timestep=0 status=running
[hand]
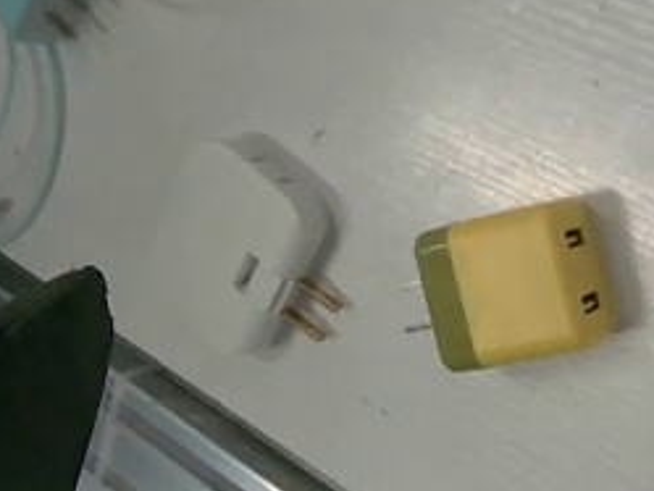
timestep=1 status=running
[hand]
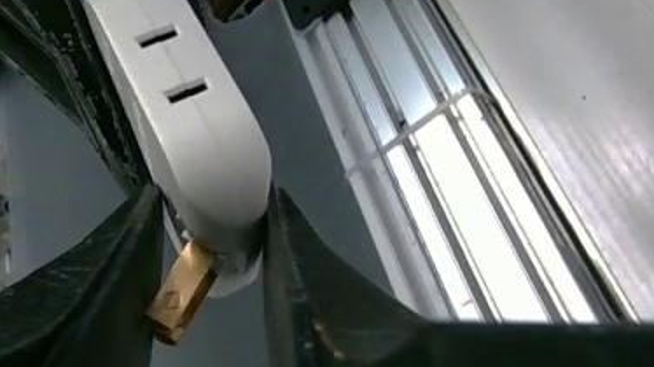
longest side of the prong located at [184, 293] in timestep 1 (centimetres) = 2
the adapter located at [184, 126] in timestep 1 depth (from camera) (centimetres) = 12
